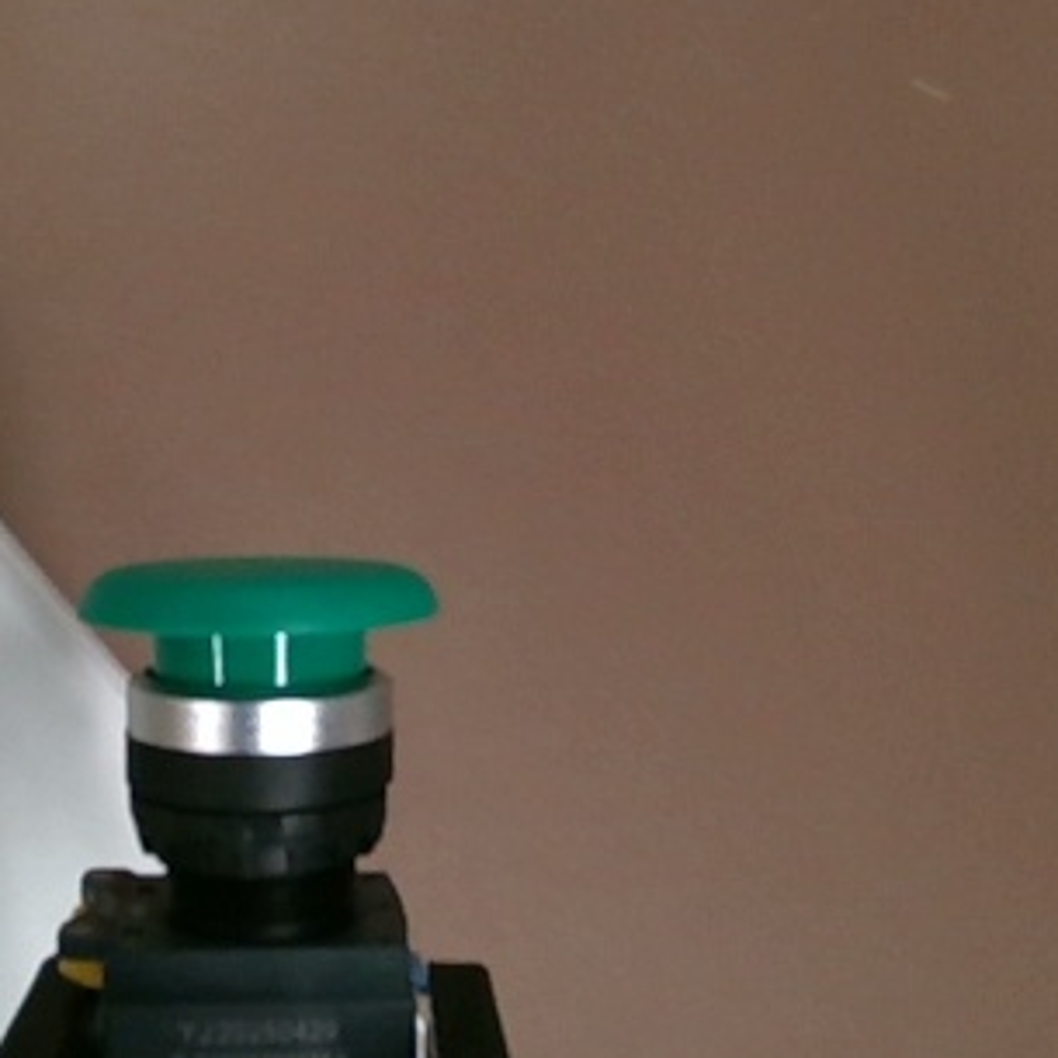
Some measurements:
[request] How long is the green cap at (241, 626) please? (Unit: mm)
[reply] around 31 mm
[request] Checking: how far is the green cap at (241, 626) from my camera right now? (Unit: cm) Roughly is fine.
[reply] Estimated at 14 cm.
